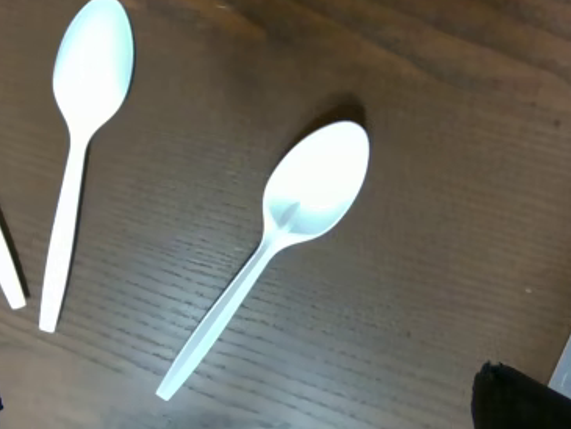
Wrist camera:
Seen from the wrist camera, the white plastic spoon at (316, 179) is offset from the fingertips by 1.6 inches right.
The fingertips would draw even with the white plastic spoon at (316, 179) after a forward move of 5.6 inches.
